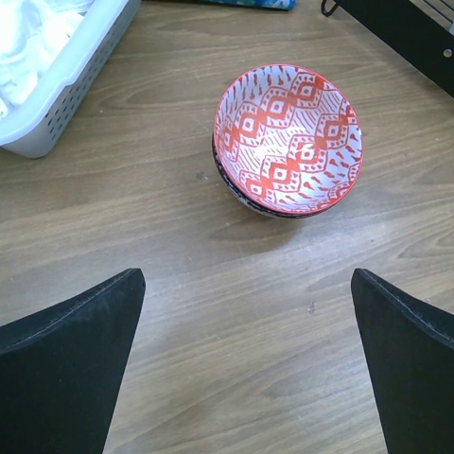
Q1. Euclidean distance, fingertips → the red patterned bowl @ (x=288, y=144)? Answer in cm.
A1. ~19.9cm.

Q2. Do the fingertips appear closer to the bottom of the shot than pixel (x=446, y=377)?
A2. No.

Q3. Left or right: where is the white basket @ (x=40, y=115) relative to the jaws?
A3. Left.

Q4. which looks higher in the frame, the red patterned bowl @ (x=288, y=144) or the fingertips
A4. The red patterned bowl @ (x=288, y=144).

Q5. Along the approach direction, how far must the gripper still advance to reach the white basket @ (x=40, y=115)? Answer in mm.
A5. ~110mm.

